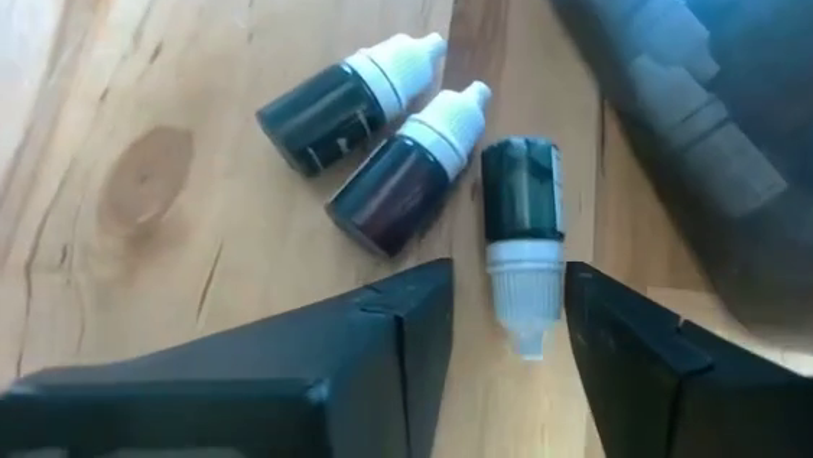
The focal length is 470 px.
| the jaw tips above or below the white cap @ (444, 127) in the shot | Below. |
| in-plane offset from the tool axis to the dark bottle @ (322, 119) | 43 mm left, 35 mm up. |
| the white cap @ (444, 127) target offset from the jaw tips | 16 mm left, 33 mm up, 9 mm forward. |
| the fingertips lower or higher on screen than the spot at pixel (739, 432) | Higher. |
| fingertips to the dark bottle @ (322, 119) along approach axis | 8 mm. |
